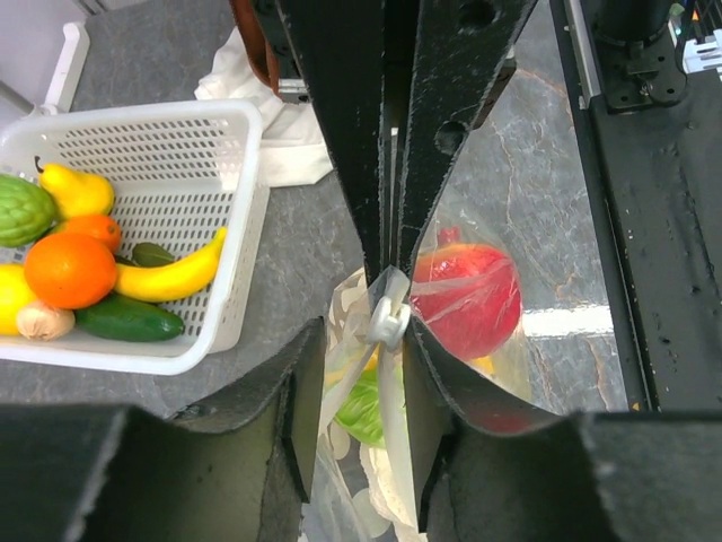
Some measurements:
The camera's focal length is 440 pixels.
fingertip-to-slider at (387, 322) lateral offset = right by 0.8 cm
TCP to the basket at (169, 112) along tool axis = 32.7 cm
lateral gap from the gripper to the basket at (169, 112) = left by 19.7 cm
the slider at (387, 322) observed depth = 13.5 cm
